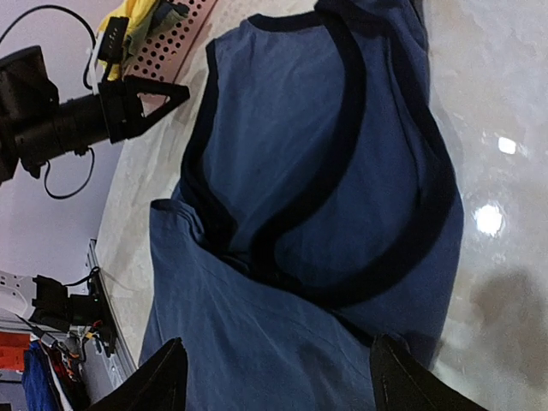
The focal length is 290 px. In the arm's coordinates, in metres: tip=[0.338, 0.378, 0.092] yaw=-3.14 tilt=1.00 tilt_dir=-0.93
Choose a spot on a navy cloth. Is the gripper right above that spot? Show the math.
Navy cloth: pixel (306, 233)
Going straight down, the gripper lands at: (351, 334)
Error right in the picture ~ -0.036 m
Error up in the picture ~ 0.060 m
Picture right, in the arm's axes = (cos(yaw), sin(yaw)) = (cos(-3.14), sin(-3.14)) = (-1.000, -0.002)
Picture up, in the arm's axes = (-sin(yaw), cos(yaw)) = (0.002, -1.000)
Move = error right * picture right + error up * picture up = -0.036 * (-1.000, -0.002) + 0.060 * (0.002, -1.000) = (0.036, -0.060) m
Goal = tip + move = (0.338, 0.378) + (0.036, -0.060) = (0.374, 0.318) m
Length of the move = sqrt(0.036**2 + (-0.060)**2) = 0.070 m
Lined up (within 0.02 m)? 0.070 >= 0.02, so no
